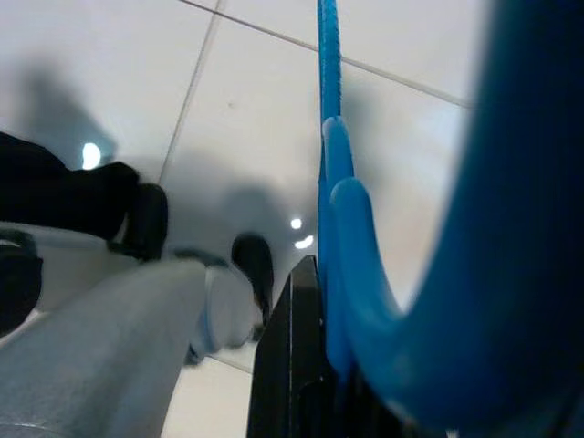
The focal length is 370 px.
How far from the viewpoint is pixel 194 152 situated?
0.619m

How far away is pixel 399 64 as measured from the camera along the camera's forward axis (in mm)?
572

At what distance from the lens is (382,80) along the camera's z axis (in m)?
0.574

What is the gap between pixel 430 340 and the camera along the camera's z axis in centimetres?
6.3

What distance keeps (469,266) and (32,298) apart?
12.36 inches

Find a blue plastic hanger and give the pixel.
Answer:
[330,173]

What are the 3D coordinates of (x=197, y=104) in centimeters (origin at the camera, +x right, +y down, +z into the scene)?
(-14.7, -17.4, 60.9)

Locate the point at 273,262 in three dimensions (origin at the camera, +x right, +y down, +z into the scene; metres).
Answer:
(-0.023, 0.091, 0.640)

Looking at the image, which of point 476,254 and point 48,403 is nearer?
point 476,254

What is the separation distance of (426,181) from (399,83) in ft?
0.529

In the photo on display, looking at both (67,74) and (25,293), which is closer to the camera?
(25,293)

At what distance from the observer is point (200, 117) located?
611 mm

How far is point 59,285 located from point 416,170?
1.665 ft

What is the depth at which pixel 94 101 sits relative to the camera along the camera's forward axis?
62.6cm

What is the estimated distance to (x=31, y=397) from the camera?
0.148 metres

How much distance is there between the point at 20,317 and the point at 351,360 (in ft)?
0.978

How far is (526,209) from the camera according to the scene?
64mm

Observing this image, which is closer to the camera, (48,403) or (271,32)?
(48,403)
